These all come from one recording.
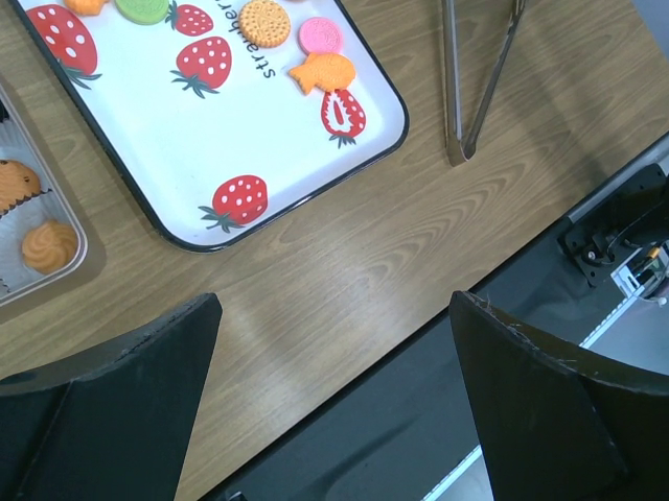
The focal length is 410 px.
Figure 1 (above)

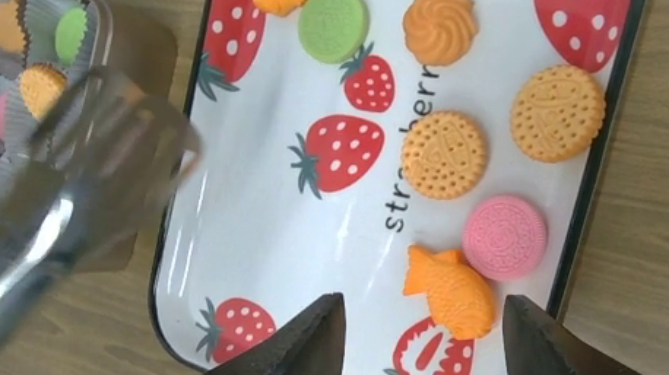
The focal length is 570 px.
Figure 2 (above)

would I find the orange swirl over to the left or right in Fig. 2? right
